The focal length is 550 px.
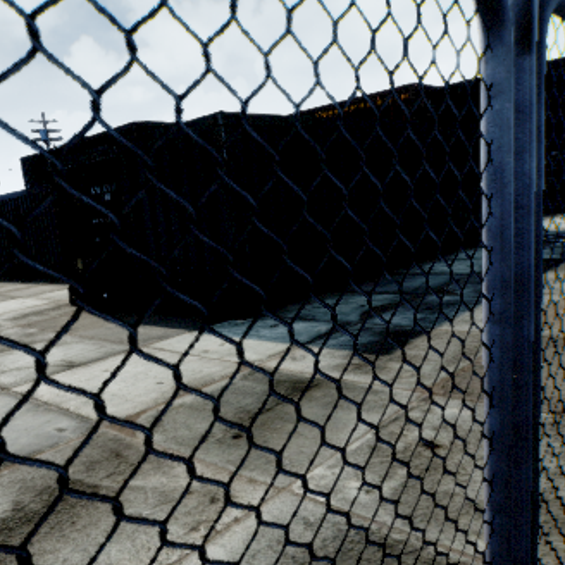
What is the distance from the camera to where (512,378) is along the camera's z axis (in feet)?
4.76

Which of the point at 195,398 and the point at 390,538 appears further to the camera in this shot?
the point at 195,398

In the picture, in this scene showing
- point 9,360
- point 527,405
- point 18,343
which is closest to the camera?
point 18,343

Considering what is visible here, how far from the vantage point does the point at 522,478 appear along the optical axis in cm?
155

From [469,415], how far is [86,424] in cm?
312

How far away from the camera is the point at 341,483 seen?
10.8 feet

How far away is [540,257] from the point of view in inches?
61.5

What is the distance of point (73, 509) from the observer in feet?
10.4

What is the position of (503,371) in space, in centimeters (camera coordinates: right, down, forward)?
(55, 23, 142)

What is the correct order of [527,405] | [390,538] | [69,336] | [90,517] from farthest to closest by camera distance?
[69,336], [90,517], [390,538], [527,405]

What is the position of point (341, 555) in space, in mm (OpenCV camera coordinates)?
(284, 1342, 2608)

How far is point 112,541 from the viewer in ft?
9.25

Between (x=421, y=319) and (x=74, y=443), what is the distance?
4750 millimetres

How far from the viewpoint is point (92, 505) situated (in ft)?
10.5

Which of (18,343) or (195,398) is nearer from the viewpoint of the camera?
(18,343)

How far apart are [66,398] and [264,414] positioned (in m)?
2.20

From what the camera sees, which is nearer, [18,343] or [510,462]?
[18,343]

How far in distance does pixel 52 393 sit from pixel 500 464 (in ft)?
16.8

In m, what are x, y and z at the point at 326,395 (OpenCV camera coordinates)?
(0.37, 1.02, 4.84)

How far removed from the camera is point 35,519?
10.1ft

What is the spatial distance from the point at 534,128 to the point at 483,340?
1.72ft

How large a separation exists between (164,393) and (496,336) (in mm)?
4292

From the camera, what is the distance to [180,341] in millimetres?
7331
